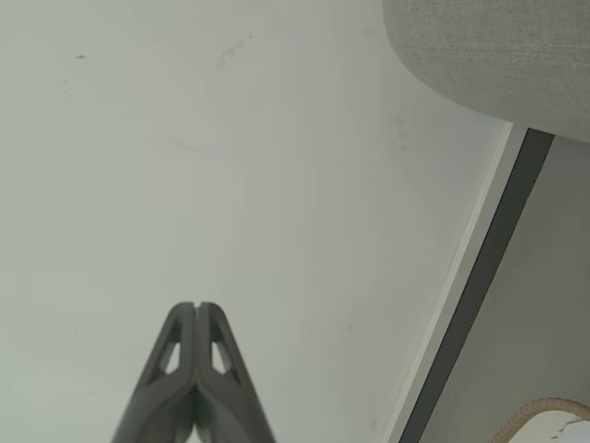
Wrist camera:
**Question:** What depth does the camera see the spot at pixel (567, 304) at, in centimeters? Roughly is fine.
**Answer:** 60

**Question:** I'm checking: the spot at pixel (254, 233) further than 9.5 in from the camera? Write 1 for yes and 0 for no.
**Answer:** 1

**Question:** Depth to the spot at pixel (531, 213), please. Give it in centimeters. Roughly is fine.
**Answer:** 67

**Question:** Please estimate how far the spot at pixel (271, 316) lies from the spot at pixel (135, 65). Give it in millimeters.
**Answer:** 377

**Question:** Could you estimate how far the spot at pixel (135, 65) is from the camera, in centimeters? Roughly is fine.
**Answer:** 49

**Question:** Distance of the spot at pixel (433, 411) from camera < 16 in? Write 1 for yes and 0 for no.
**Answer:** 0

